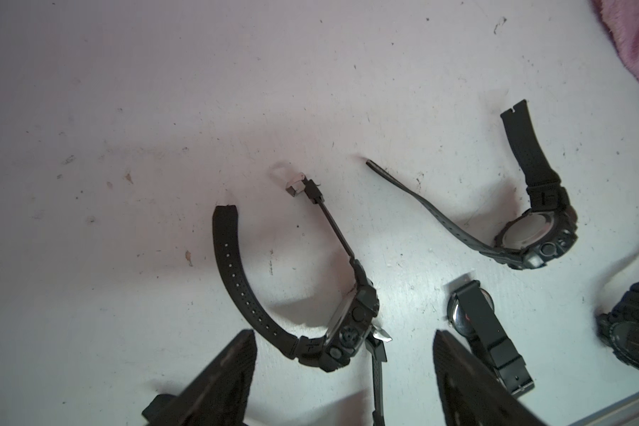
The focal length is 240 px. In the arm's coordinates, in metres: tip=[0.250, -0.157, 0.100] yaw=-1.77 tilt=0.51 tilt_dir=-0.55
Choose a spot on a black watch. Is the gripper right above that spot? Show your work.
Black watch: at (351, 324)
Spot straight below the gripper: (320, 282)
Gap right in the image: about 0.012 m
Gap up in the image: about -0.011 m
Image right, in the arm's axes = (cos(yaw), sin(yaw)) = (cos(-1.77), sin(-1.77)) = (-0.198, -0.980)
Image up, in the arm's axes = (-sin(yaw), cos(yaw)) = (0.980, -0.198)
Move = gap right * image right + gap up * image up = 0.012 * (-0.198, -0.980) + (-0.011) * (0.980, -0.198) = (-0.013, -0.010) m
New position = tip + move = (0.250, -0.157) + (-0.013, -0.010) = (0.237, -0.167) m
Length of the move = sqrt((-0.013)^2 + (-0.010)^2) = 0.016 m
Lined up (within 0.02 m)? 0.016 < 0.02, so yes
